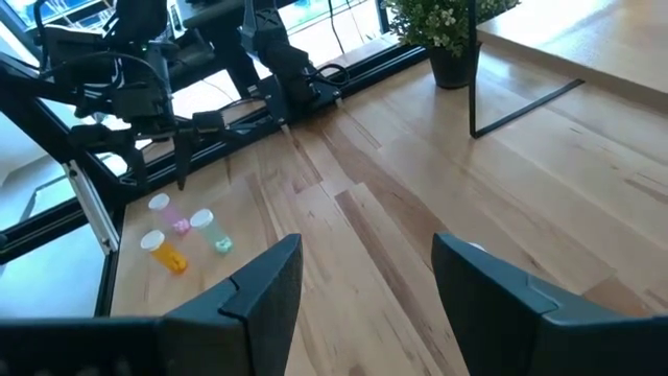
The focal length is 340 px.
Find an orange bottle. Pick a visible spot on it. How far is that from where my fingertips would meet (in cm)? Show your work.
Where the fingertips would meet: pixel (374, 246), depth ≈ 10.9 cm
Orange bottle: pixel (157, 245), depth ≈ 39.8 cm
Ahead = object depth - fingertip depth = 39.8 - 10.9 = 28.9 cm
Right of the fingertips ≈ -22.8 cm
Down from the fingertips ≈ 4.9 cm
Distance = √(ahead² + right² + down²) = √(28.9² + (-22.8)² + 4.9²) = 37.1 cm
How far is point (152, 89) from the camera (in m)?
0.40
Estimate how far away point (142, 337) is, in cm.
3.5
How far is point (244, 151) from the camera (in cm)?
59.9
